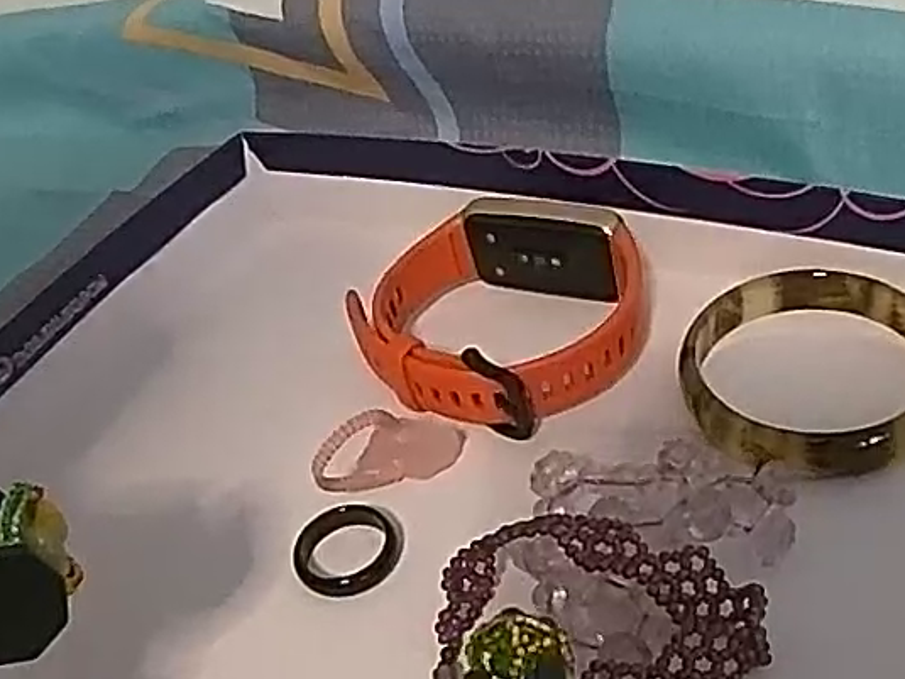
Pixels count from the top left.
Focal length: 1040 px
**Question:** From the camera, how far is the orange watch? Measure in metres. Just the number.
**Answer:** 0.26

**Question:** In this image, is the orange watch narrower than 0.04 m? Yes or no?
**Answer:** no

